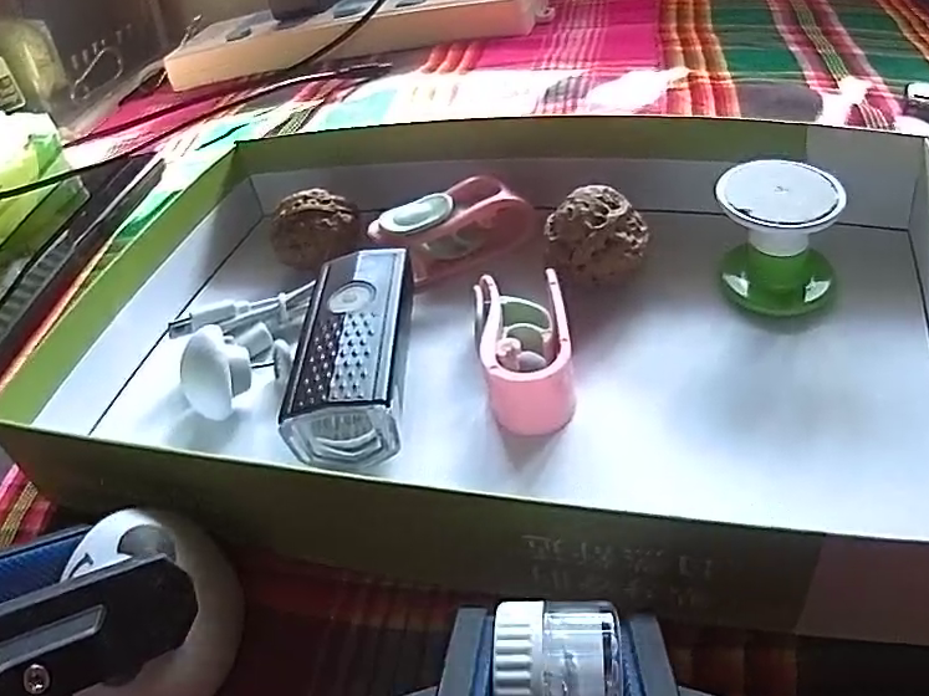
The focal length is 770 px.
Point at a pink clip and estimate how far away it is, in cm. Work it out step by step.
Position in the image: (521, 339)
Opposite edges: (479, 358), (571, 349)
Size in the image = √((571 − 479)² + (358 − 349)²) = 92 px
Real size ≈ 2.3 cm
Distance from the camera = focal length × real size ÷ size in the image = 770 × 2.3 ÷ 92 = 19.2 cm
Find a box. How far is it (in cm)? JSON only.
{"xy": [825, 474], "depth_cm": 16.3}
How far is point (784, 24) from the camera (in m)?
0.368
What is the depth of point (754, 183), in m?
0.187
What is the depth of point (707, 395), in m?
0.184
